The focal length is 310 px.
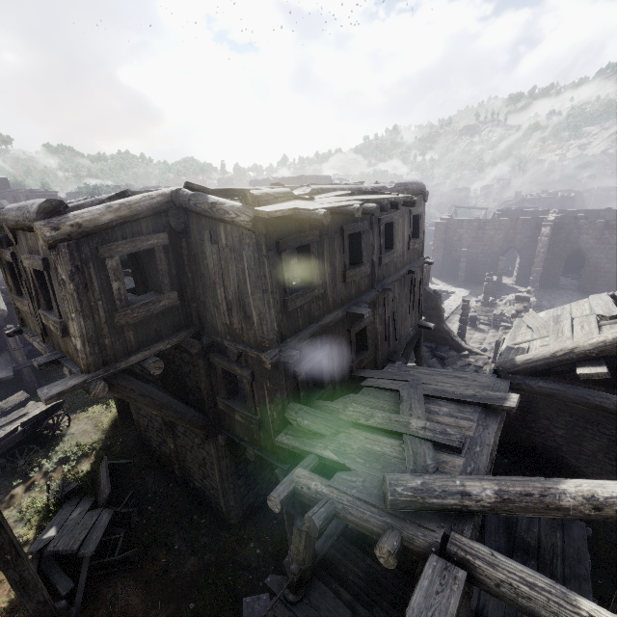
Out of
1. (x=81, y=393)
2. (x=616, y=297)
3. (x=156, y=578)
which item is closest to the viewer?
(x=156, y=578)

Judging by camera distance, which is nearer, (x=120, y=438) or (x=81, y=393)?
(x=120, y=438)

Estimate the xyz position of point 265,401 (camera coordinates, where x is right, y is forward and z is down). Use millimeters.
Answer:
(-923, 6637, 2001)

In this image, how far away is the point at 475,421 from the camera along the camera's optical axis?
5664 millimetres

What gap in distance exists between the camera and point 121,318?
5.86 metres

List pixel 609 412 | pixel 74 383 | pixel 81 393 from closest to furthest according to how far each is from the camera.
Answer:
pixel 74 383
pixel 609 412
pixel 81 393

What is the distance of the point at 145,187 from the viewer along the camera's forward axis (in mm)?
71125

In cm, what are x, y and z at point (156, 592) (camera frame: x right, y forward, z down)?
(-372, 755, 695)

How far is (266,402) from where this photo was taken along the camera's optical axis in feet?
21.7

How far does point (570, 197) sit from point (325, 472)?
70592 mm

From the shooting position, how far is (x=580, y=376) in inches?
235

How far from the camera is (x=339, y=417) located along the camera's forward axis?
21.2 ft

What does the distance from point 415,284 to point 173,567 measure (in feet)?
38.5

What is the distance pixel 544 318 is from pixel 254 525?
35.8 feet

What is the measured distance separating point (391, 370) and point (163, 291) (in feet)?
19.6

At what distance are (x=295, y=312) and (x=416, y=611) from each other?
15.6 ft

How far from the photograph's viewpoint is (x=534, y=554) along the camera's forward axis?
248 inches

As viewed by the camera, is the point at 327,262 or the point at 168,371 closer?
the point at 327,262

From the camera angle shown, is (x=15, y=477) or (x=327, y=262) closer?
(x=327, y=262)

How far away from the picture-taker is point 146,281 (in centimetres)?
817

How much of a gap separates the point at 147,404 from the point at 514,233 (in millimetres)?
36321

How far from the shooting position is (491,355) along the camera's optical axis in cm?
1792

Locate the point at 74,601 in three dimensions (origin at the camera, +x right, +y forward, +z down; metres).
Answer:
(-5.57, 7.35, 6.97)
